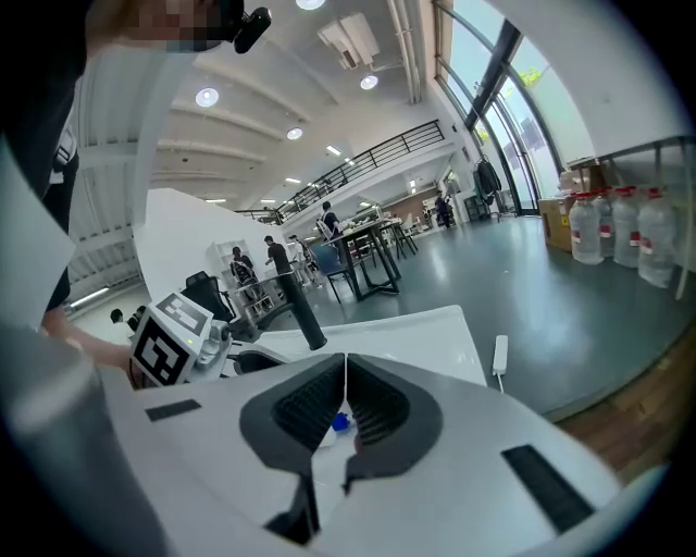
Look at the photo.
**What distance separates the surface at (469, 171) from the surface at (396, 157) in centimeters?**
240 cm

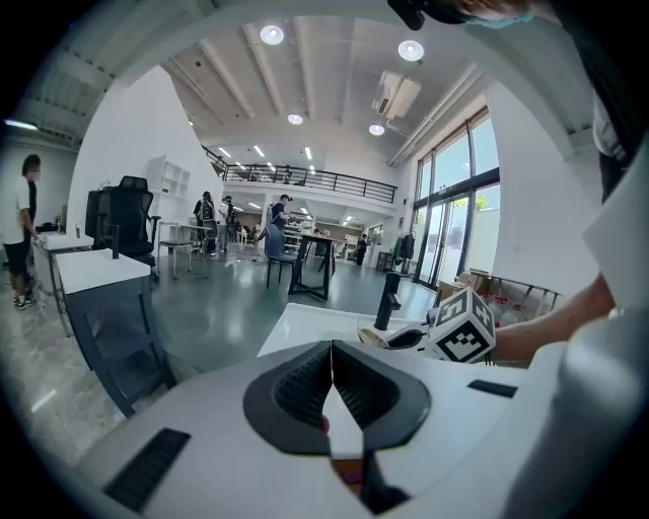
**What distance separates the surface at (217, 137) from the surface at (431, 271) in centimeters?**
1064 cm

